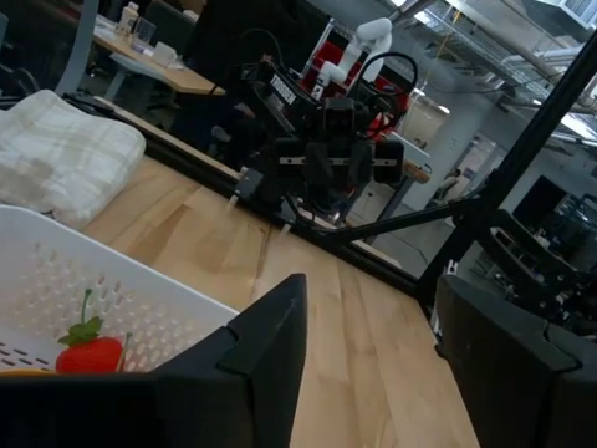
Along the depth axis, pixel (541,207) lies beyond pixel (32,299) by 401.2 centimetres.
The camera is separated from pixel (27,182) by 39.5 centimetres.
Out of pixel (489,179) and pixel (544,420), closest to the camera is pixel (544,420).
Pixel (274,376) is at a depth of 7.2 centimetres.
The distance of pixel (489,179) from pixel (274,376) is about 76.7 centimetres.
